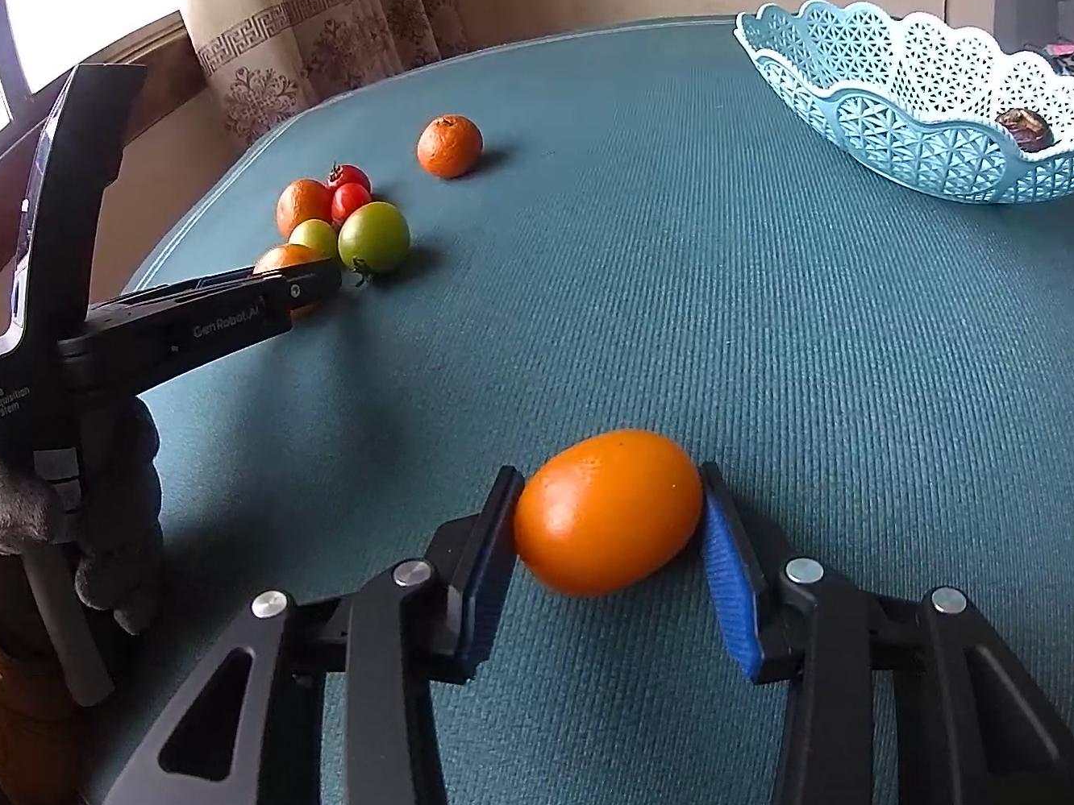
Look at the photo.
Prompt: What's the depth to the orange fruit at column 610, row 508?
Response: 9.5 cm.

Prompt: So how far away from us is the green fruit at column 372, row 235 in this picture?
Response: 19.9 cm.

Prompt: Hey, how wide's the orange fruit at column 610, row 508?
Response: 4.2 cm.

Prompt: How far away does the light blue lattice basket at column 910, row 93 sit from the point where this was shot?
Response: 24.2 cm.

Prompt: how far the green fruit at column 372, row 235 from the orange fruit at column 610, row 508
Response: 17.0 cm.

